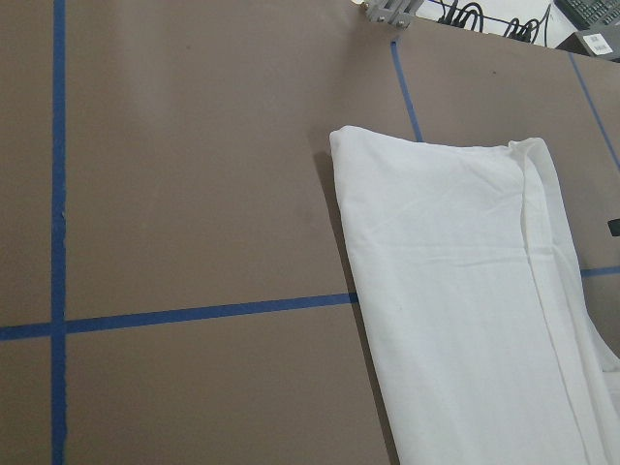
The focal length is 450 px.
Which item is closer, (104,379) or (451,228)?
(104,379)

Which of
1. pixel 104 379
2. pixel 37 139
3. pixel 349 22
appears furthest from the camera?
pixel 349 22

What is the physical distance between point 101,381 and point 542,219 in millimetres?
532

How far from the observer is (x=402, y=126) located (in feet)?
1.850

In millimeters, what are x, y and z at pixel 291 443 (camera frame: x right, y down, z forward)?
(-16, 172, 371)

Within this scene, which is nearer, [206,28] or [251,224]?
[251,224]

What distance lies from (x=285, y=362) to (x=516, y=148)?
433 mm

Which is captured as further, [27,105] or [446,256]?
[446,256]

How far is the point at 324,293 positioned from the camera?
17.12 inches

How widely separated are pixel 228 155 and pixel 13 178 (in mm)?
183

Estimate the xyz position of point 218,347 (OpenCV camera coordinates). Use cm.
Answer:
(-7.7, 9.4, 37.7)

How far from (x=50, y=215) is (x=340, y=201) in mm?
265

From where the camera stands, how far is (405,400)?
1.369 feet

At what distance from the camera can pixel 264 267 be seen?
42.0 cm

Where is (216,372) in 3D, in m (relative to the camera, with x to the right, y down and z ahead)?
(-0.077, 0.112, 0.369)

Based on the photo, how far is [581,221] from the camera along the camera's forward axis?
637 mm

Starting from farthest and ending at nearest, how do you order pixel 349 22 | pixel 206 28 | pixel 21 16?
1. pixel 349 22
2. pixel 206 28
3. pixel 21 16

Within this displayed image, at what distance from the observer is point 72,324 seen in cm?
34.1

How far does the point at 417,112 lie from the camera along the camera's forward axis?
0.584m

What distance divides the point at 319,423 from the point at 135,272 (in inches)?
7.92

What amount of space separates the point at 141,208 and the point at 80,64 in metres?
0.155

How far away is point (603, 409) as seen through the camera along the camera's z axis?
507 mm

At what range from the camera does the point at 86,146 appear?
395 millimetres
